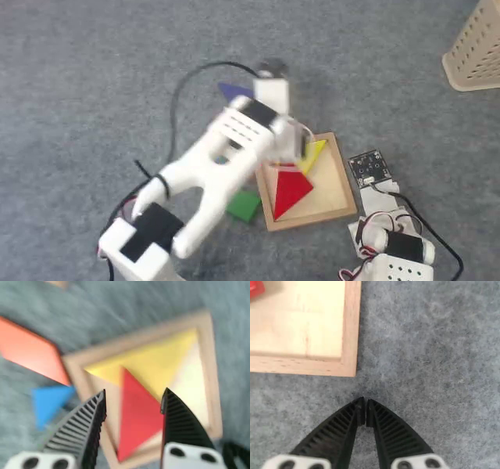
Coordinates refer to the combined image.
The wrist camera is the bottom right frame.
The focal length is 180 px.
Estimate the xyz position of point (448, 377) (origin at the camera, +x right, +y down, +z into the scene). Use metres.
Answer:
(0.054, 0.003, 0.128)

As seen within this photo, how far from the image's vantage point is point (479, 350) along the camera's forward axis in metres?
0.130

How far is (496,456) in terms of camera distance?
14.4 centimetres

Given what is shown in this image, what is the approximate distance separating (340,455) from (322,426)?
0.021 meters

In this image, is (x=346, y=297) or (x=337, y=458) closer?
(x=337, y=458)

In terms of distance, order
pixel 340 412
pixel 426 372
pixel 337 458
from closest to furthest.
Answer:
pixel 337 458, pixel 340 412, pixel 426 372

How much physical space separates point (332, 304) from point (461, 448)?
0.140m

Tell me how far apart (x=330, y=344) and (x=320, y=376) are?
22 millimetres

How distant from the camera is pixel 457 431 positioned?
136mm

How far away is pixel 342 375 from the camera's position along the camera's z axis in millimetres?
110

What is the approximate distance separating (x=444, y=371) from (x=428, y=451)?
65mm

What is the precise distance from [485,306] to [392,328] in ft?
0.230

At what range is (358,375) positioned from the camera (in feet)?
0.388

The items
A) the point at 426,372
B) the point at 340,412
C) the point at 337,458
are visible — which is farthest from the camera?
the point at 426,372

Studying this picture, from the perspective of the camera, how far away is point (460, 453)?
0.455 feet

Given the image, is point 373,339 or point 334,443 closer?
point 334,443

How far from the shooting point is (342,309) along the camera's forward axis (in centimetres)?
11.2

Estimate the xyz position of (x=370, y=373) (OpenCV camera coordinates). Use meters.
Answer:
(-0.002, 0.000, 0.119)

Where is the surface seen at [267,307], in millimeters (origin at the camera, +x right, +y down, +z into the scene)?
(-63, -39, 105)

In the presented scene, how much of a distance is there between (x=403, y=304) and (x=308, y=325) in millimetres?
62

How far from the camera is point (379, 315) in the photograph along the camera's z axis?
11.6cm

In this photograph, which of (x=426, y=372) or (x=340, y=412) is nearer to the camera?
(x=340, y=412)

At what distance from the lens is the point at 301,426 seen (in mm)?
117
